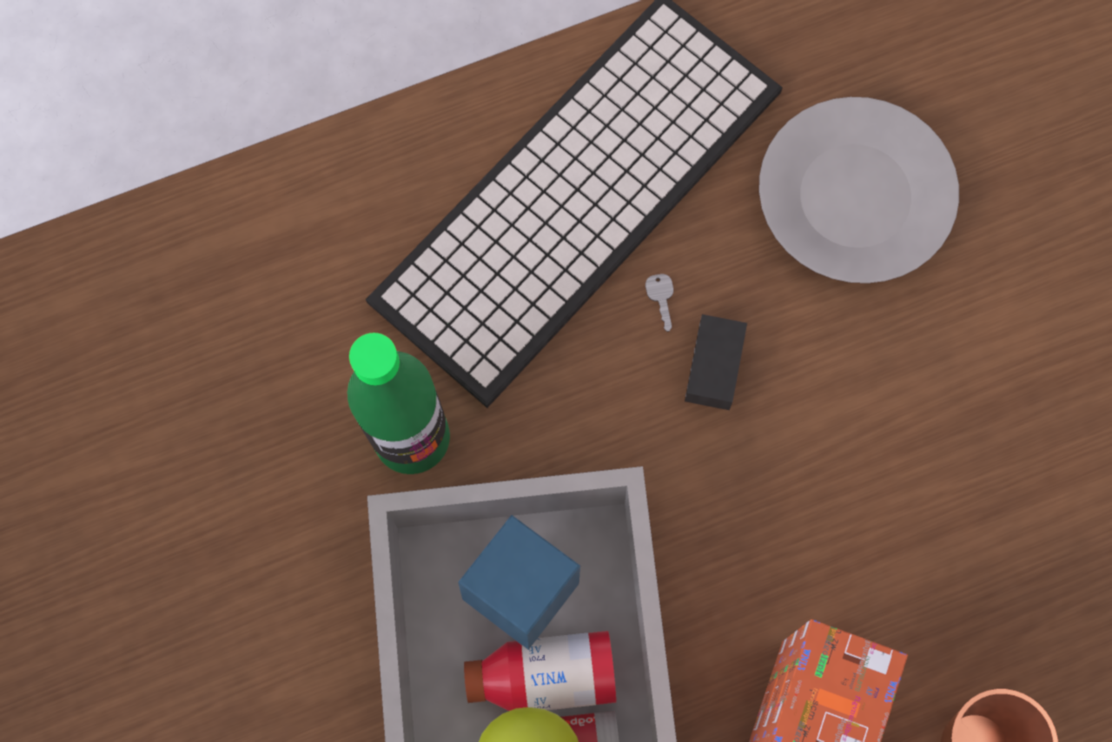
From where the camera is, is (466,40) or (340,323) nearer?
(340,323)

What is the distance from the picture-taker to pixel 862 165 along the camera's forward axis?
1261 mm

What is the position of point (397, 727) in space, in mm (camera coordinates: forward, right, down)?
(1080, -110, 247)

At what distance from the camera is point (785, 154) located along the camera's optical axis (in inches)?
49.36

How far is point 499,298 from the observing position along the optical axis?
1.222 m

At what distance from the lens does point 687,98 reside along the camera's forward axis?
1.265 meters

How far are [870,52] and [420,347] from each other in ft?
1.469

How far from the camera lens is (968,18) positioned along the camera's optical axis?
1298 mm

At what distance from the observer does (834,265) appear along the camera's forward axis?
122.7cm

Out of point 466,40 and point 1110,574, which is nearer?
point 1110,574

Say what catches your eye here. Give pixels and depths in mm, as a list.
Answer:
- bottle [546,673]: 1108 mm

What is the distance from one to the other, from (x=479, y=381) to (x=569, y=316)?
0.089 meters

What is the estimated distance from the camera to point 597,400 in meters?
1.217

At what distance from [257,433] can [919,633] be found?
52.8 centimetres

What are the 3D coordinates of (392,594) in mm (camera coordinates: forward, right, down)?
(1105, -116, 159)

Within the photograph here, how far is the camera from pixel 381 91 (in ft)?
7.144

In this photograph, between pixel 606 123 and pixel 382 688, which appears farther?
pixel 606 123

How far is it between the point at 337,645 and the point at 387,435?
19.3 centimetres
